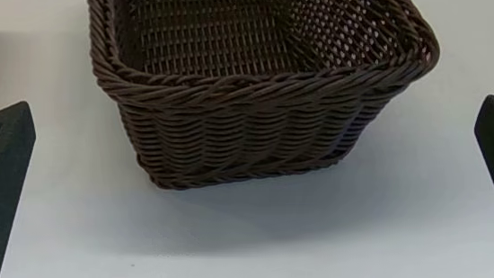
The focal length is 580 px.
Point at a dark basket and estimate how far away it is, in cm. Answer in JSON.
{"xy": [260, 33], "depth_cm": 49.0}
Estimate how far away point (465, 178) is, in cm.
36.7
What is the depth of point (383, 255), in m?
0.321
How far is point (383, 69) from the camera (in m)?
0.296
